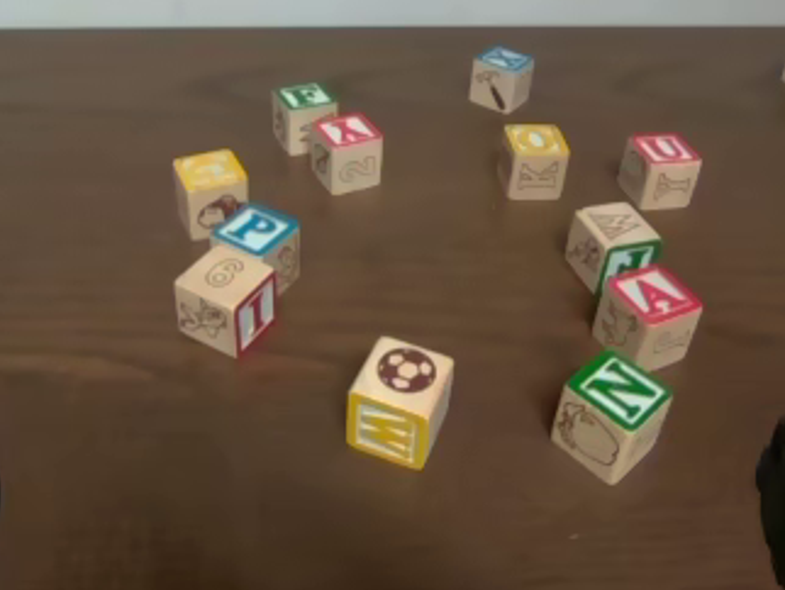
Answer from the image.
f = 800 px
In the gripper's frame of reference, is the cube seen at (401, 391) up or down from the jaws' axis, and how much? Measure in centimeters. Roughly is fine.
down: 11 cm
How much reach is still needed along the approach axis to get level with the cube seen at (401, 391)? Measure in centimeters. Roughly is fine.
14 cm
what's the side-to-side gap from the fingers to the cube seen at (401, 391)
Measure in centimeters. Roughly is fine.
right: 1 cm
